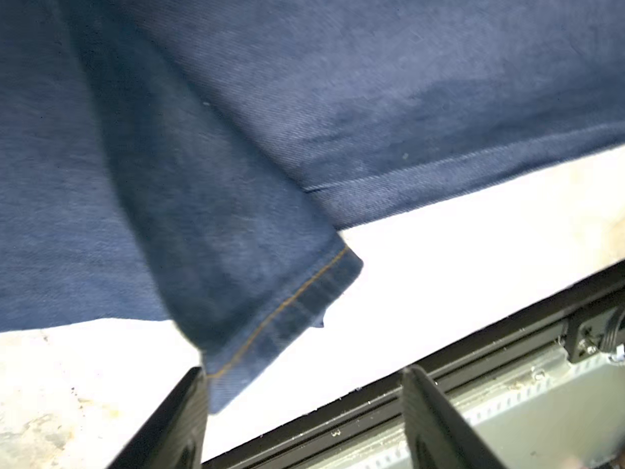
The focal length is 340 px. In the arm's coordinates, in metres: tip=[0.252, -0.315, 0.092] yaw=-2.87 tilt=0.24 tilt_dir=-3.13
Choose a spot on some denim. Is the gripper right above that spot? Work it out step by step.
Denim: pixel (148, 80)
Going straight down, the gripper lands at: (264, 225)
Offset right in the picture ~ -0.038 m
Offset up in the picture ~ 0.061 m
Picture right, in the arm's axes = (cos(yaw), sin(yaw)) = (cos(-2.87), sin(-2.87)) = (-0.963, -0.268)
Picture up, in the arm's axes = (-sin(yaw), cos(yaw)) = (0.268, -0.963)
Move = offset right * picture right + offset up * picture up = -0.038 * (-0.963, -0.268) + 0.061 * (0.268, -0.963) = (0.053, -0.049) m
Goal = tip + move = (0.252, -0.315) + (0.053, -0.049) = (0.305, -0.364) m
Length of the move = sqrt(0.053**2 + (-0.049)**2) = 0.072 m
Lined up (within 0.02 m)? 0.072 >= 0.02, so no
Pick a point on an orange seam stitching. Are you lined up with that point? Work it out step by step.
Orange seam stitching: pixel (336, 259)
Going straight down, the gripper lands at: (264, 225)
Offset right in the picture ~ 0.036 m
Offset up in the picture ~ -0.028 m
Picture right, in the arm's axes = (cos(yaw), sin(yaw)) = (cos(-2.87), sin(-2.87)) = (-0.963, -0.268)
Picture up, in the arm's axes = (-sin(yaw), cos(yaw)) = (0.268, -0.963)
Move = offset right * picture right + offset up * picture up = 0.036 * (-0.963, -0.268) + (-0.028) * (0.268, -0.963) = (-0.042, 0.017) m
Goal = tip + move = (0.252, -0.315) + (-0.042, 0.017) = (0.210, -0.298) m
Length of the move = sqrt((-0.042)**2 + 0.017**2) = 0.045 m
Lined up (within 0.02 m)? 0.045 >= 0.02, so no
